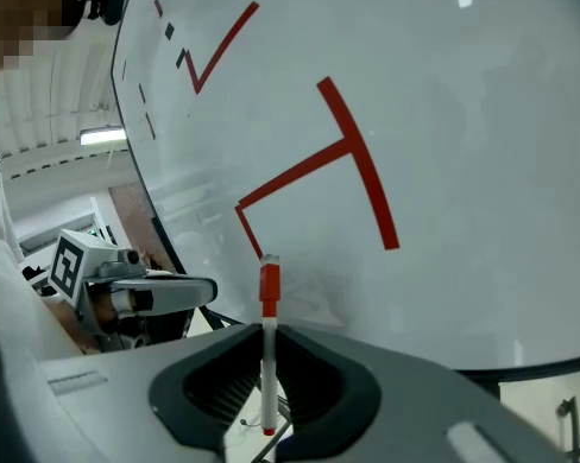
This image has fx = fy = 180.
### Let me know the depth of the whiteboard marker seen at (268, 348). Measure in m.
0.105 m

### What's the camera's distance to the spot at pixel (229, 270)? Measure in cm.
27.4 cm

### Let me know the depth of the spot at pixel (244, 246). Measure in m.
0.223 m

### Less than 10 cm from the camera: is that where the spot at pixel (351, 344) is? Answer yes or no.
yes

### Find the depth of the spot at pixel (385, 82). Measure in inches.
3.2 in

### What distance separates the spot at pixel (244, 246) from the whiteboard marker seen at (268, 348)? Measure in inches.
5.5 in

